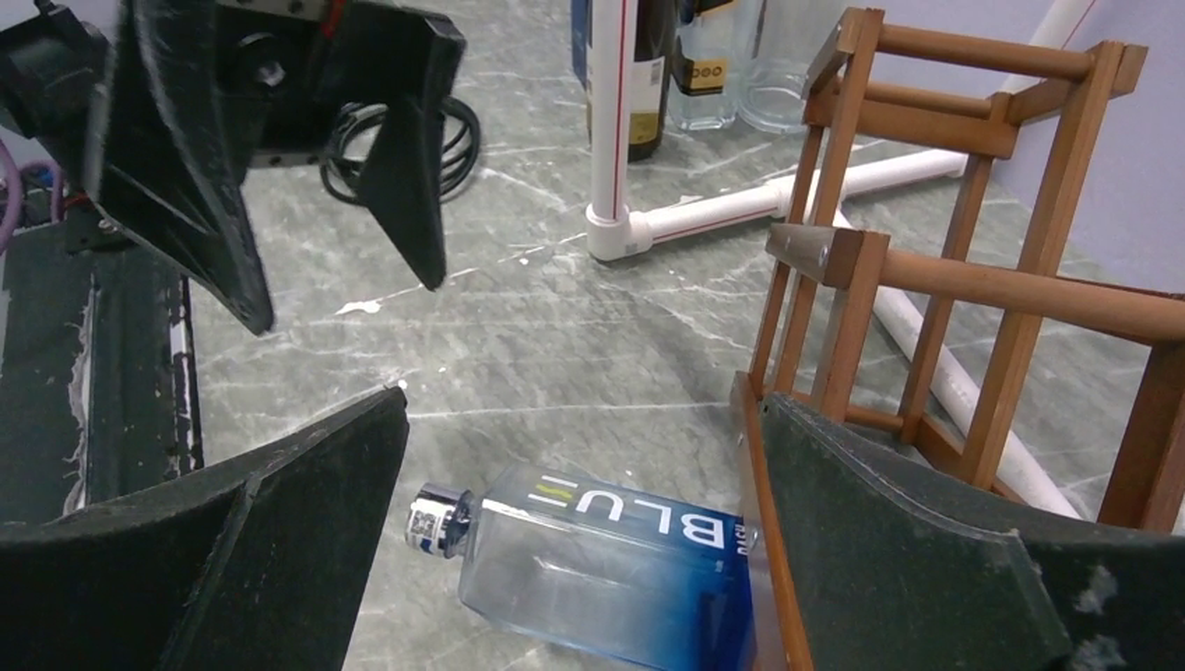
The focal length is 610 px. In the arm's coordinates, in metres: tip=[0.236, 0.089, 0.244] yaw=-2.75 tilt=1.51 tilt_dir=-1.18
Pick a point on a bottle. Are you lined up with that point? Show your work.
Bottle: at (607, 566)
Spot straight below the gripper: (582, 571)
Error right in the image ≈ 0.010 m
Error up in the image ≈ 0.001 m
Image right, in the arm's axes = (cos(yaw), sin(yaw)) = (cos(-2.75), sin(-2.75)) = (-0.924, -0.382)
Image up, in the arm's axes = (-sin(yaw), cos(yaw)) = (0.382, -0.924)
Move = error right × image right + error up × image up = 0.010 × (-0.924, -0.382) + 0.001 × (0.382, -0.924) = (-0.009, -0.005) m
Goal = tip + move = (0.236, 0.089) + (-0.009, -0.005) = (0.227, 0.084) m
Distance to move = √((-0.009)² + (-0.005)²) = 0.010 m
Lined up (within 0.02 m)? 0.010 < 0.02, so yes
